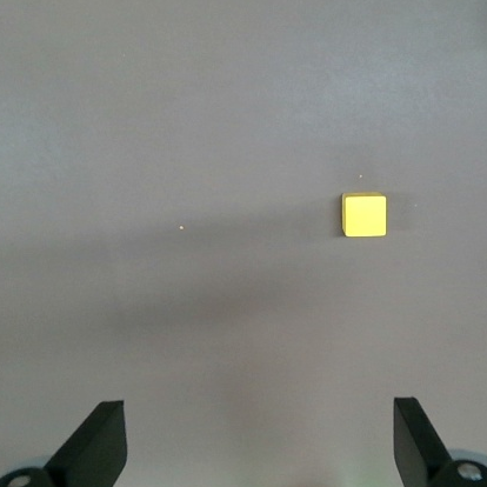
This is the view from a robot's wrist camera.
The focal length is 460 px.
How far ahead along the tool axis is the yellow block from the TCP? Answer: 39.2 cm
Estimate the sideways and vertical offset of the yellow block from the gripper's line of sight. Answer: 10.4 cm right and 5.3 cm up
